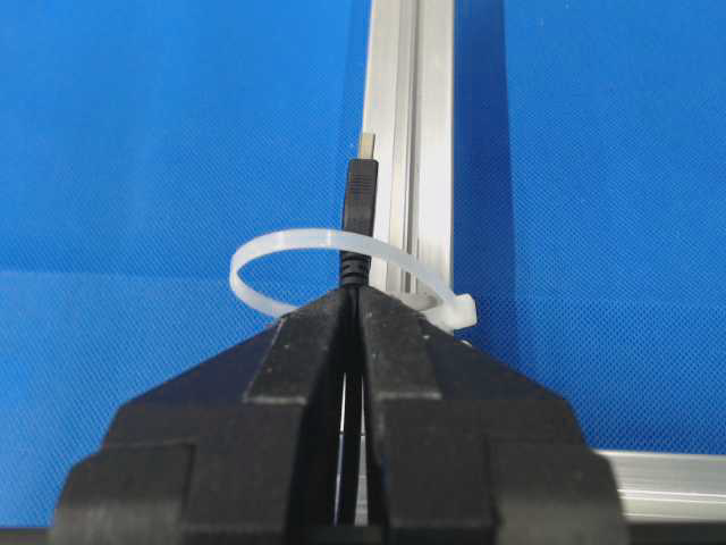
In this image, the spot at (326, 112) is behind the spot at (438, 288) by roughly 9 cm.
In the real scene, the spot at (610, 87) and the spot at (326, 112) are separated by 11 cm, point to point.
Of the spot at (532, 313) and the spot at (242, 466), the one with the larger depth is the spot at (532, 313).
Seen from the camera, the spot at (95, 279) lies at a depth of 24 cm.
